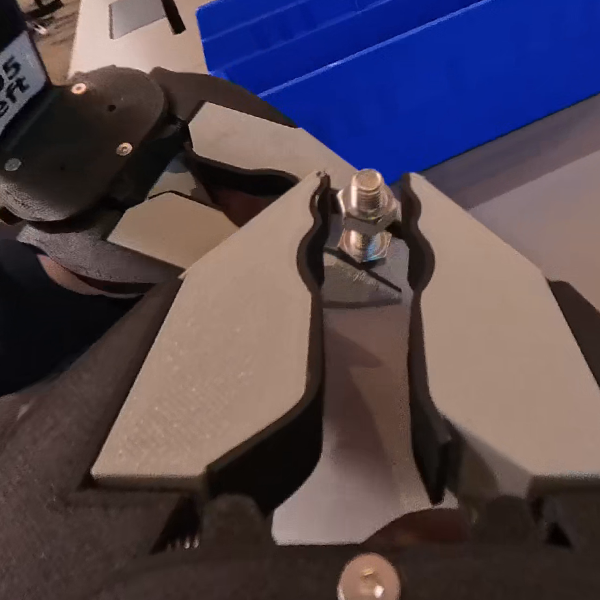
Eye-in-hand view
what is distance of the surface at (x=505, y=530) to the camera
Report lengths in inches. about 2.3 inches
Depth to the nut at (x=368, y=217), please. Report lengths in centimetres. about 14.5 centimetres
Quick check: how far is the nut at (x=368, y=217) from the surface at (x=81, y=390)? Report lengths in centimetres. about 8.9 centimetres
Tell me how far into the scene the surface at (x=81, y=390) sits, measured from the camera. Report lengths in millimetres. about 81 millimetres
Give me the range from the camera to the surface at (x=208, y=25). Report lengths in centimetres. about 43.1 centimetres
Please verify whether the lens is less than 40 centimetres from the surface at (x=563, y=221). yes
